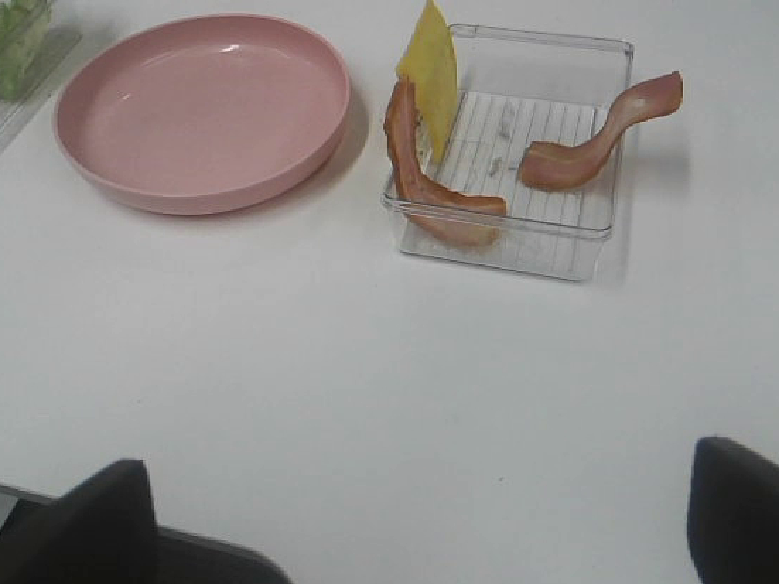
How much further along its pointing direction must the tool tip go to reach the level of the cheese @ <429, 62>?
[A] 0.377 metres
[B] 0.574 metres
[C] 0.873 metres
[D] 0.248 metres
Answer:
A
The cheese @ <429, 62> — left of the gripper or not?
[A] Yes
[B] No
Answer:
B
